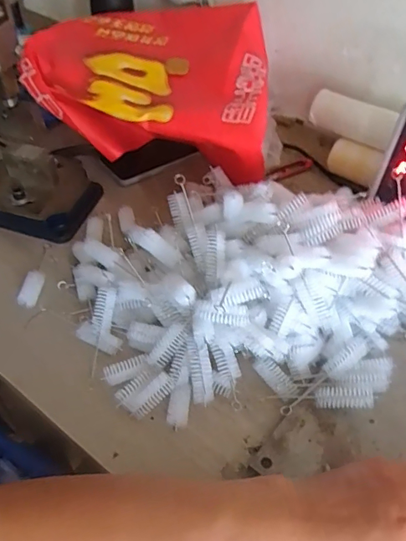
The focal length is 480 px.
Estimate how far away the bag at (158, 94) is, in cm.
66.7
